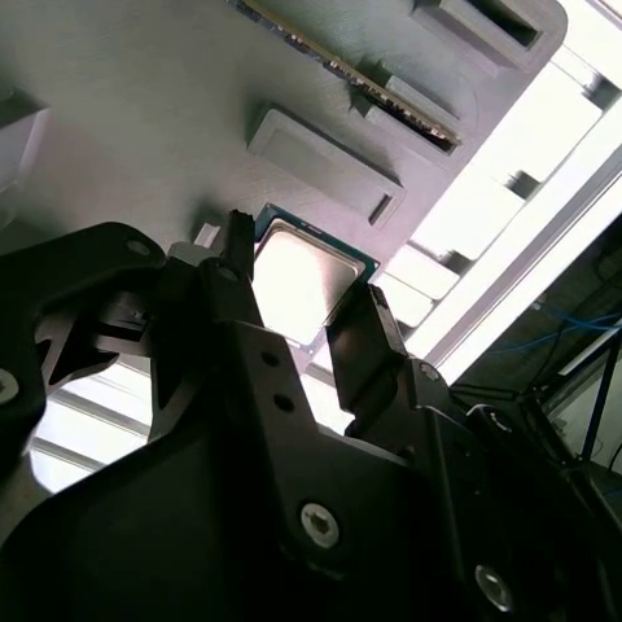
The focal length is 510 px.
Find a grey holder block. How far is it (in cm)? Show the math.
Pixel: (303, 152)
Edges: (260, 127), (395, 208)
Apparent size = √((395 - 260)² + (208 - 127)²) = 157 px
Real size ≈ 5.7 cm
Depth = focal length × real size / apparent size = 510 × 5.7 / 157 = 18.5 cm
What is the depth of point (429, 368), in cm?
12.4
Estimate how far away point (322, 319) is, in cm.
15.9
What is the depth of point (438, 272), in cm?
22.3
